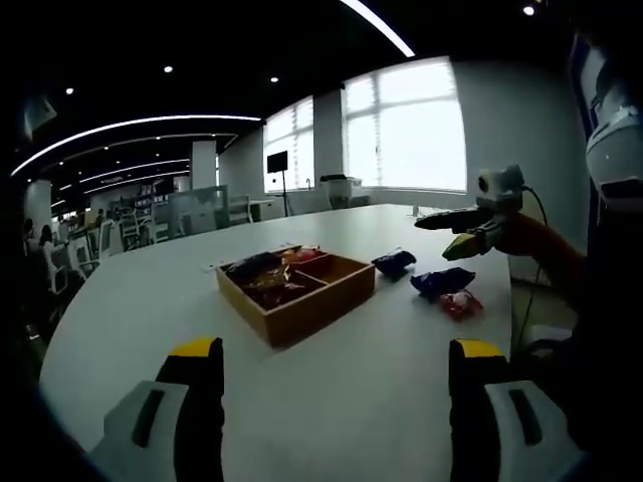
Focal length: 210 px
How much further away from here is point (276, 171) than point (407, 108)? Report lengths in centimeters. 141cm
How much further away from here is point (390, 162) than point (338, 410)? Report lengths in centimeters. 235cm
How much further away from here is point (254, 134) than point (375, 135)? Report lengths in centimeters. 186cm
